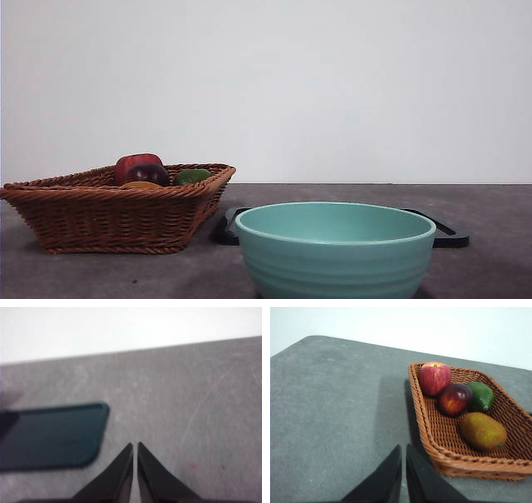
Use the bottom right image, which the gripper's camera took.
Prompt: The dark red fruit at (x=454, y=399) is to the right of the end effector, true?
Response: yes

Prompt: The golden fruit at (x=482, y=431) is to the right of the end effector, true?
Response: yes

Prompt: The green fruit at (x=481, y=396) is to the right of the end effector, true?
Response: yes

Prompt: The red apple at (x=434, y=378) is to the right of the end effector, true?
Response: yes

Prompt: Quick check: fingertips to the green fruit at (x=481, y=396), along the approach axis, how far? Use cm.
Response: approx. 23.4 centimetres

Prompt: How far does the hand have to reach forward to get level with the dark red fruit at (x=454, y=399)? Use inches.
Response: approx. 8.2 inches

